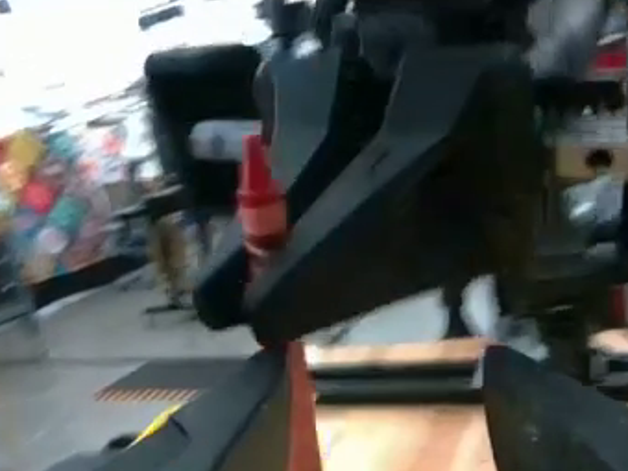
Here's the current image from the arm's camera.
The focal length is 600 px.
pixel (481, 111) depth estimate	13.3 centimetres.
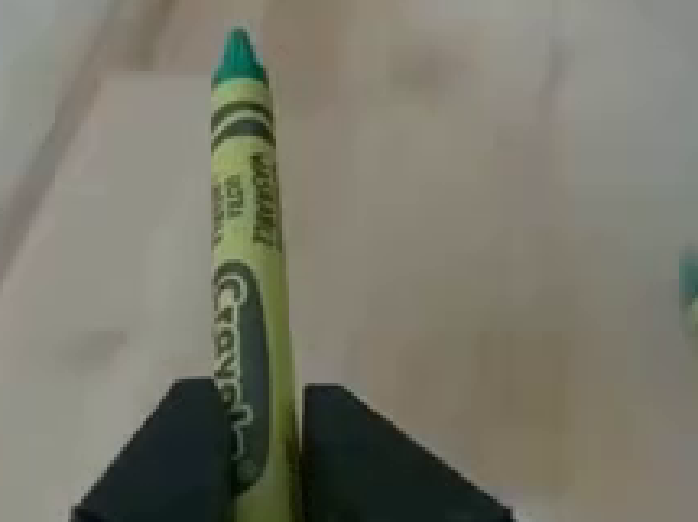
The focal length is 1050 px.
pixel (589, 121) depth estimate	29.0 centimetres.
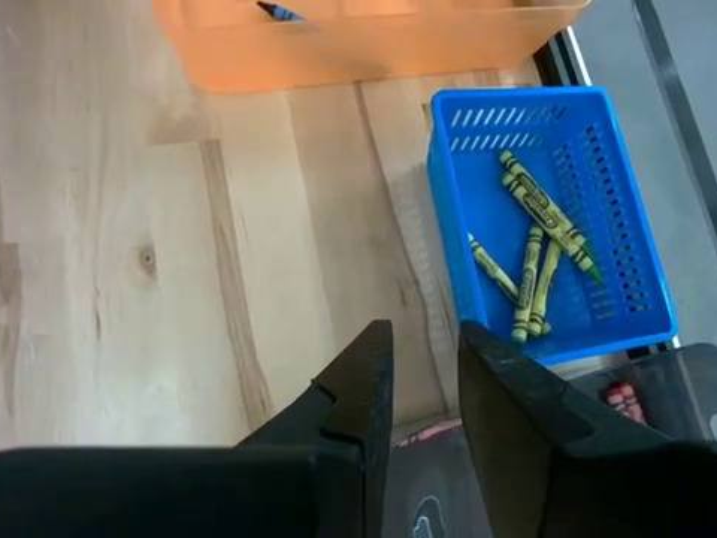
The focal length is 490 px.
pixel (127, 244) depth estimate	27.1 centimetres.
